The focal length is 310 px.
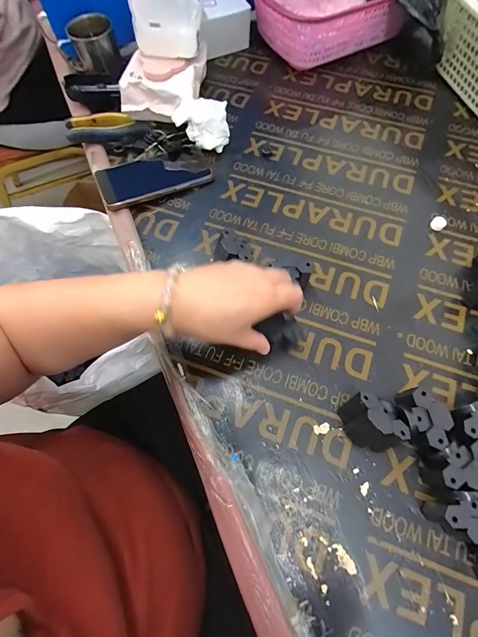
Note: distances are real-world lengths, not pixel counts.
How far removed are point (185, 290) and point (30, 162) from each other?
0.999 metres

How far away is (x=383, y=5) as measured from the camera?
530mm

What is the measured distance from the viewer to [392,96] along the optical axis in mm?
549

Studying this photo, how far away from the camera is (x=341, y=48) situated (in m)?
0.574

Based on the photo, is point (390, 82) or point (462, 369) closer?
point (462, 369)

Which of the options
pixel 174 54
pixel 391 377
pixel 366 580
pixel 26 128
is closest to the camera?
pixel 366 580

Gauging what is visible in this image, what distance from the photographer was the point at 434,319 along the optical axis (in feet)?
1.258

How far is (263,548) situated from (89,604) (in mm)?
153

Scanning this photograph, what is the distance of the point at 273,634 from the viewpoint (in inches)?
10.20

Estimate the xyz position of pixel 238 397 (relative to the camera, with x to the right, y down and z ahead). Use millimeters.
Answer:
(0, 92, 350)

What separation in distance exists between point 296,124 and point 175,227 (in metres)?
0.280

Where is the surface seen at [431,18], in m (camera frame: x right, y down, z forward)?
(0.311, -0.482, 0.521)

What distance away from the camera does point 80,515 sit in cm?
23.3

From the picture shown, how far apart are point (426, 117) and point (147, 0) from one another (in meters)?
0.453

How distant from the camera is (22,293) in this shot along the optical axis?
0.309 meters

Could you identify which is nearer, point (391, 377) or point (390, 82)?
point (391, 377)

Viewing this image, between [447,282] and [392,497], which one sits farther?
[447,282]

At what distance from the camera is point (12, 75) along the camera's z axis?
0.785m

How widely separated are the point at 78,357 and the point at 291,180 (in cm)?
38.6

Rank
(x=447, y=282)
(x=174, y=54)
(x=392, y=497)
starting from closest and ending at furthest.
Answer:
(x=392, y=497) < (x=447, y=282) < (x=174, y=54)

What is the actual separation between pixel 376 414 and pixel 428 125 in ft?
1.645

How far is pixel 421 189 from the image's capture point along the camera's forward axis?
0.467 m

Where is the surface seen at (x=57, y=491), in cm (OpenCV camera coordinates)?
(-13.4, 12.9, 22.7)
